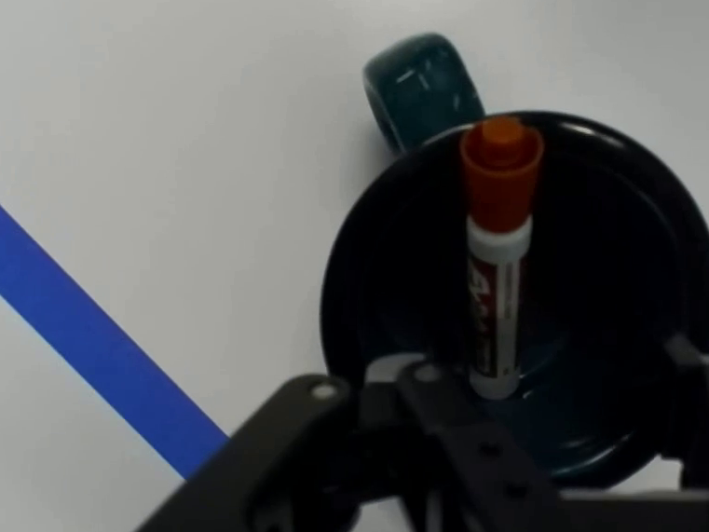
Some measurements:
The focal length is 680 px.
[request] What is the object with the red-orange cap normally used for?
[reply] It is normally used for writing or drawing on a whiteboard.
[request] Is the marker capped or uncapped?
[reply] It is capped.
[request] Which is more close to camera, point (87, 269) or point (464, 427)?
[reply] point (464, 427)
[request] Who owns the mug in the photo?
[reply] The photo doesn't show who owns the mug, so I can't tell.
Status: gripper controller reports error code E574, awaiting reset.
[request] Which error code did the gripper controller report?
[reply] E574
[request] Checking: how far is the marker at pixel (498, 257) from my camera right now in centimetres? Write numbers in words.
[reply] seventeen centimetres
[request] the handle at pixel (422, 90) further than 9 centimetres from cam
(yes/no)
[reply] yes
